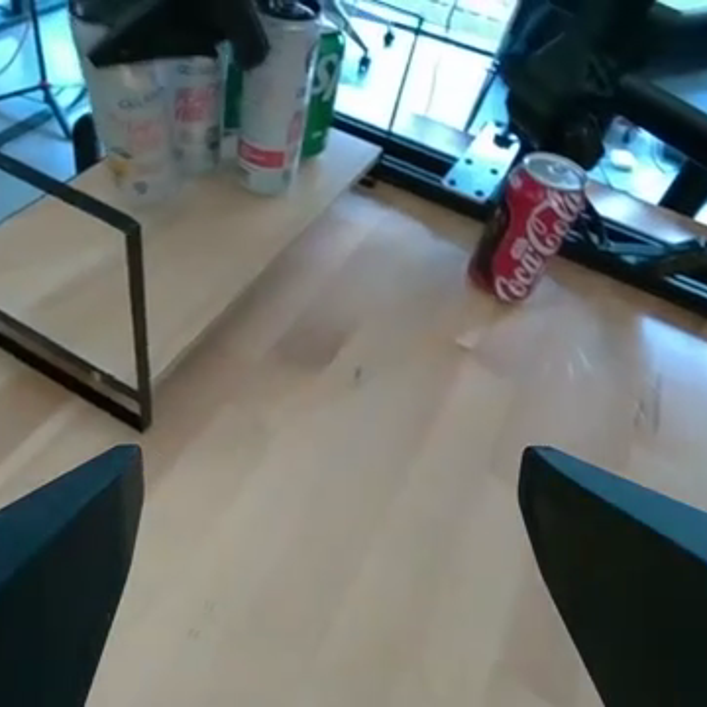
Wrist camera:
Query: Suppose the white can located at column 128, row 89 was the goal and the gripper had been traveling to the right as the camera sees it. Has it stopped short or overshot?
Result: Overshot
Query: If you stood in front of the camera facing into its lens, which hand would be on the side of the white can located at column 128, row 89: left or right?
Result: Right
